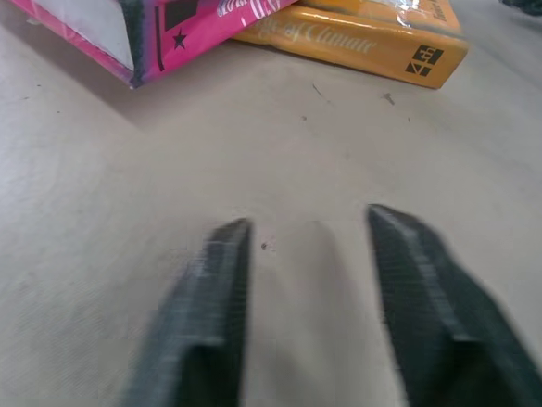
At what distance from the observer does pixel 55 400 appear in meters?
0.076

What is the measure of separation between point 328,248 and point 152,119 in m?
0.076

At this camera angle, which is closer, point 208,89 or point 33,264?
point 33,264

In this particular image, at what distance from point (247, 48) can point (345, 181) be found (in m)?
0.084

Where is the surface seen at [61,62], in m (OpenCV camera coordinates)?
(-0.078, -0.053, 0.137)

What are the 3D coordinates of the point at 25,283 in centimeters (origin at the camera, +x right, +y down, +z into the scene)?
(-6.0, 1.9, 8.9)

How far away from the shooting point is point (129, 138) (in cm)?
12.1

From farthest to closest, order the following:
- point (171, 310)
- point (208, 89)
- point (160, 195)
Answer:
point (208, 89), point (160, 195), point (171, 310)

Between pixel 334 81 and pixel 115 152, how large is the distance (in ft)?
0.342

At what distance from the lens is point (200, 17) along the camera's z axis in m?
0.119

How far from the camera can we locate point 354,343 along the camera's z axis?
0.317 feet

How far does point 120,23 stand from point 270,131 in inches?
2.41

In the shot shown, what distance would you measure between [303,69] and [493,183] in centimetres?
9.8

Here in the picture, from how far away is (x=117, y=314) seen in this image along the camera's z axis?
0.291 feet

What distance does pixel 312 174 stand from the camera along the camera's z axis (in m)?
0.132

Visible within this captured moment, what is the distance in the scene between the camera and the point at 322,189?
0.129 m

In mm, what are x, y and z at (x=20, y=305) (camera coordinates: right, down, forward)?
(-59, 24, 85)

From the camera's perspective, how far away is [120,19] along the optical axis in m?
0.098

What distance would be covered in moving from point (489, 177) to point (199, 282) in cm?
13.6

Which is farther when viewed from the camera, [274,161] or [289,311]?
[274,161]

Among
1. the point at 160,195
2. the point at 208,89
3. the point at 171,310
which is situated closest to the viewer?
the point at 171,310

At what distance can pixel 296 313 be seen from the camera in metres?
0.098
